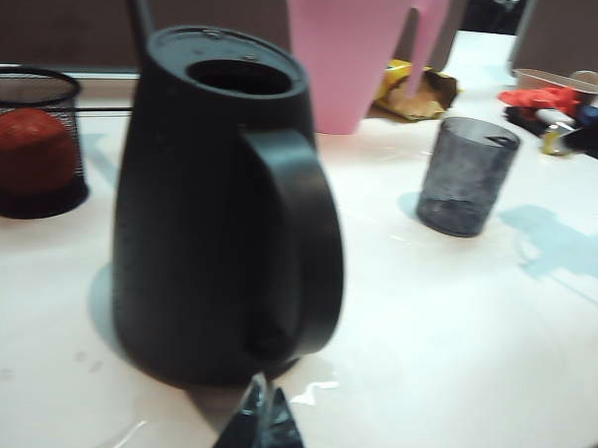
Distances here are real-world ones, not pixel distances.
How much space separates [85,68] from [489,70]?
98.1cm

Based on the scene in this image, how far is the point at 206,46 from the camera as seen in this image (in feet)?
0.751

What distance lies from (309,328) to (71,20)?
63.8 centimetres

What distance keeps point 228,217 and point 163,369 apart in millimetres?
103

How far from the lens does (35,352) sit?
0.257 meters

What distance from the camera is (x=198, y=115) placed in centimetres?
19.1

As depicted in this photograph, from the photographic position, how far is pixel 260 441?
8.9 centimetres

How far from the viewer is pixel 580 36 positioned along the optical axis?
1.024m

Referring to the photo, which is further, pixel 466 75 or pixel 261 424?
pixel 466 75

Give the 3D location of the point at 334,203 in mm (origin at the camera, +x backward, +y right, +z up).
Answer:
(-183, 15, 8)

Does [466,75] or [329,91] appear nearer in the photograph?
[329,91]

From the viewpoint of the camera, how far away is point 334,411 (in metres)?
0.254

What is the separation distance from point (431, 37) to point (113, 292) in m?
0.545

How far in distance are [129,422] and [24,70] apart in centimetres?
32.6

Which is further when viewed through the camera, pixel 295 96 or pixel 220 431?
pixel 220 431

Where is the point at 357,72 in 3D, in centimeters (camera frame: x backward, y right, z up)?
(-58.1, 7.5, 19.7)

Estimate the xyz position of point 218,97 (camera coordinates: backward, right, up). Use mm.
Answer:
(-189, -34, 53)

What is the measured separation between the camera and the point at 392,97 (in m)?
0.735

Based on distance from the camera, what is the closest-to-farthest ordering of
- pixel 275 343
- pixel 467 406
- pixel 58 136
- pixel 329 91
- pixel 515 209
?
pixel 275 343
pixel 467 406
pixel 58 136
pixel 515 209
pixel 329 91

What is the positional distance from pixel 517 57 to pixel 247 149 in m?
1.041

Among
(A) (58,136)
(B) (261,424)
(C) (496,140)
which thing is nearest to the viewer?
(B) (261,424)

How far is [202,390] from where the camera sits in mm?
252

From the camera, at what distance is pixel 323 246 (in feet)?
0.579
